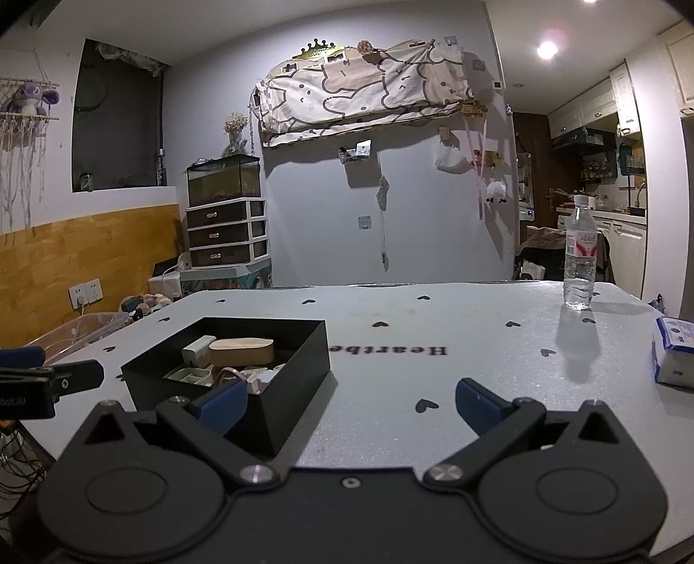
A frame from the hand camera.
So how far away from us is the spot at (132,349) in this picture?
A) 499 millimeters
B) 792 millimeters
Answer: A)
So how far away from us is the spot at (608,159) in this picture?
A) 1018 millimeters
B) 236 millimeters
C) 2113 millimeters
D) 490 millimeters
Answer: C)
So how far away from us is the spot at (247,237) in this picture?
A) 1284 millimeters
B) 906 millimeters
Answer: A)
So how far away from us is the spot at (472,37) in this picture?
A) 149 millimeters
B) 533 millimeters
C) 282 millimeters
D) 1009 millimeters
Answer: D)
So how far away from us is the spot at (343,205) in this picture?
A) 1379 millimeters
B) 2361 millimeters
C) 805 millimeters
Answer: A)
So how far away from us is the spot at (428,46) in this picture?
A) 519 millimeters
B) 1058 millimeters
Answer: B)
